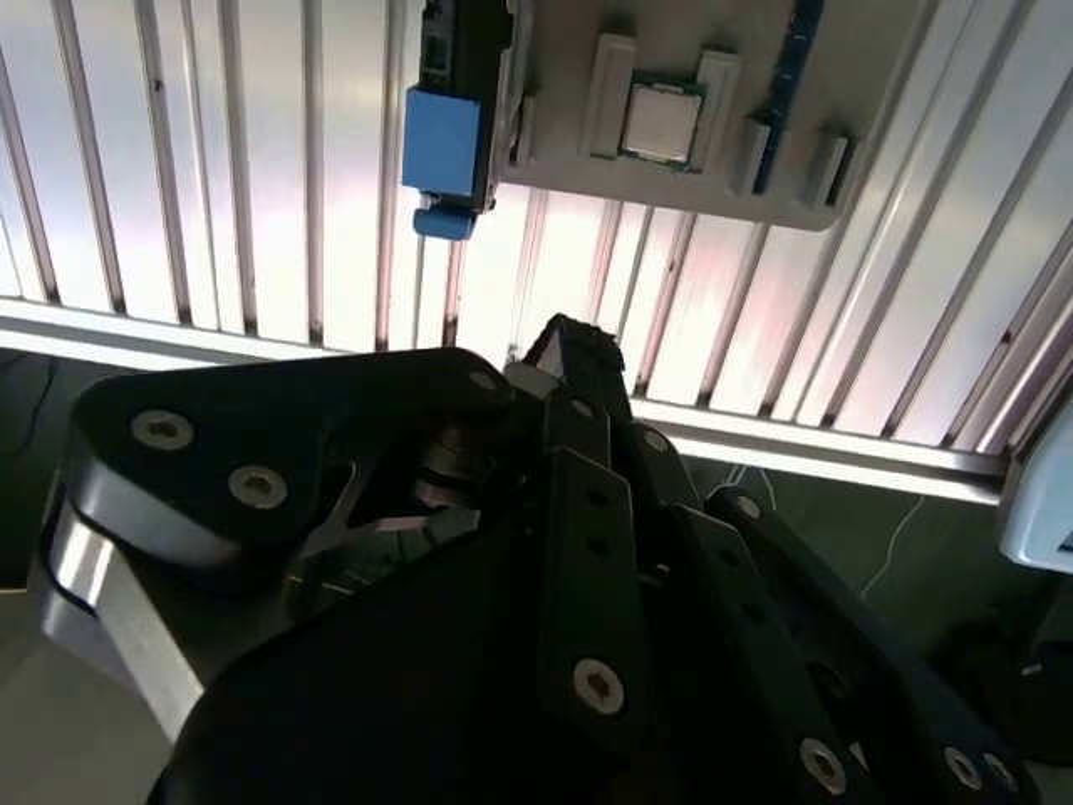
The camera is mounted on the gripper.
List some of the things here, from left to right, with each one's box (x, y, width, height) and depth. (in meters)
- light blue plastic object: [402, 87, 79, 109]; 0.185 m
- blue and black device: [402, 0, 113, 240]; 0.185 m
- light blue plastic object: [412, 206, 64, 36]; 0.194 m
- light blue plastic object: [1001, 401, 72, 173]; 0.397 m

